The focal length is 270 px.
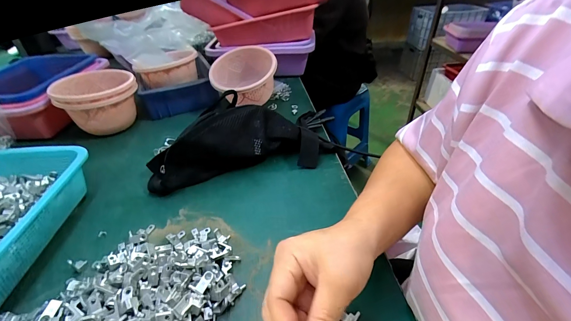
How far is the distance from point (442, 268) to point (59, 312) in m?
0.346

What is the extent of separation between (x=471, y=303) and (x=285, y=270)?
128 mm

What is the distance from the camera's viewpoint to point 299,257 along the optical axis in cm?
20.3

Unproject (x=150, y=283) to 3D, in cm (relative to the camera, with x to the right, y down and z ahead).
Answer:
(-14.6, 13.3, 29.1)

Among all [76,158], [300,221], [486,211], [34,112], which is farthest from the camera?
[34,112]

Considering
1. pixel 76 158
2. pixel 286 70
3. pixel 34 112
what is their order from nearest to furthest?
pixel 76 158
pixel 34 112
pixel 286 70

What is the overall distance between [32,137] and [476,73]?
2.482 feet

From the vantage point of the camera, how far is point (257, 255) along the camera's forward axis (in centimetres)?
33.2

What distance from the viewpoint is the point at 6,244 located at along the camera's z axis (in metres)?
0.297

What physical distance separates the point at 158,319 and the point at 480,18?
2.193 m

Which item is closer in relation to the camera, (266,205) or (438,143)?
(438,143)

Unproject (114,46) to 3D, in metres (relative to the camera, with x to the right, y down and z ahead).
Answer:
(-0.532, -0.355, 0.837)

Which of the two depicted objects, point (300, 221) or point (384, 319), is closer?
point (384, 319)

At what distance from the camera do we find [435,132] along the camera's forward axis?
10.54 inches

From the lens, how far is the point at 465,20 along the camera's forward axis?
5.422 ft

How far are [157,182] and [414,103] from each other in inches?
58.56

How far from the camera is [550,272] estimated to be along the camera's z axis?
0.141 m

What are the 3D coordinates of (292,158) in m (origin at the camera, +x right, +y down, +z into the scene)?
(0.012, -0.004, 0.470)

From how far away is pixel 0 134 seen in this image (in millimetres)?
509

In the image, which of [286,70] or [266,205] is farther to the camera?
[286,70]

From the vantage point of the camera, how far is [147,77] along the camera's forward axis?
24.85 inches

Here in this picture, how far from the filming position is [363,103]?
117.3 cm

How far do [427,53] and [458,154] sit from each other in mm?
1346
